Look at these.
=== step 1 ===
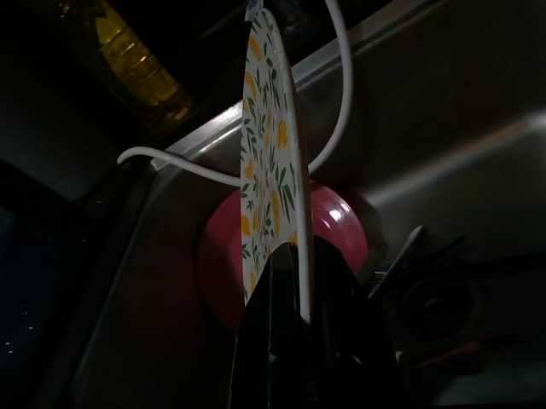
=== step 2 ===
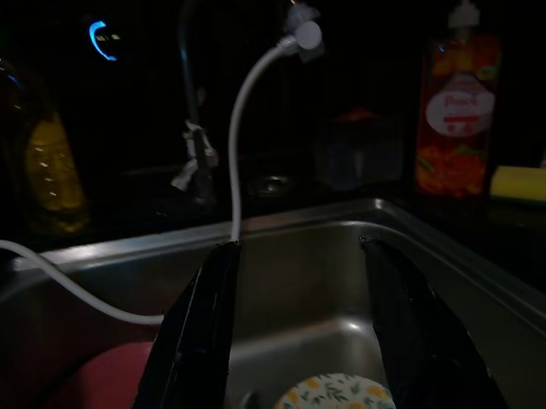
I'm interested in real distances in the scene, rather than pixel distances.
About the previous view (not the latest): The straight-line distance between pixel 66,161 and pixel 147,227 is 146 millimeters.
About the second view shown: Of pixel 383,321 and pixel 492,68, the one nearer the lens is pixel 383,321.
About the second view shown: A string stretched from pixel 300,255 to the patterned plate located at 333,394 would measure 187 millimeters.
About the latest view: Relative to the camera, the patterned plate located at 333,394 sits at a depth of 443 millimeters.
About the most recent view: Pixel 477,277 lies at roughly 348 millimeters from the camera.
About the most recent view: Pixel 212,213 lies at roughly 494 millimeters from the camera.
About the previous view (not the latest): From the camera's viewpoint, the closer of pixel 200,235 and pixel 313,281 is pixel 313,281.
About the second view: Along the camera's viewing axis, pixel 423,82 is 434 millimeters out.
